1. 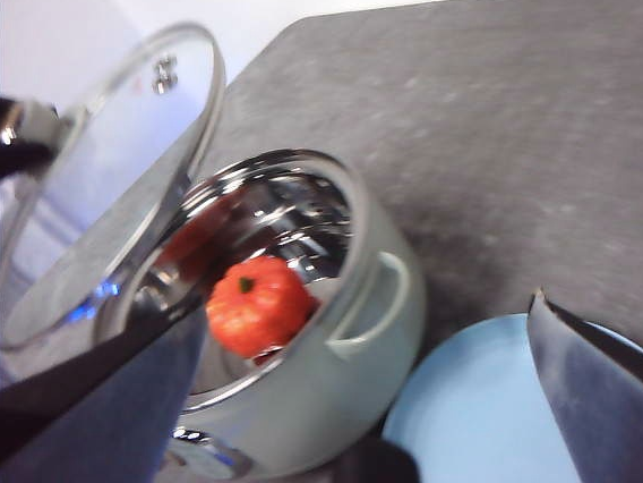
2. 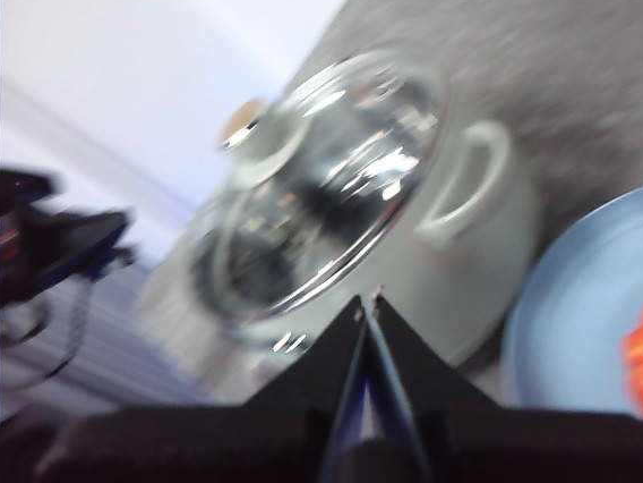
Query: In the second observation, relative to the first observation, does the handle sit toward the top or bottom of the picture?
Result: Top.
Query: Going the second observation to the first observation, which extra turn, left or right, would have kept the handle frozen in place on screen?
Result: Left.
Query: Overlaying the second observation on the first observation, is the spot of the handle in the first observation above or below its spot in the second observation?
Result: Below.
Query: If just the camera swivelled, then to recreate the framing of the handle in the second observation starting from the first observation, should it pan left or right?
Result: Left.
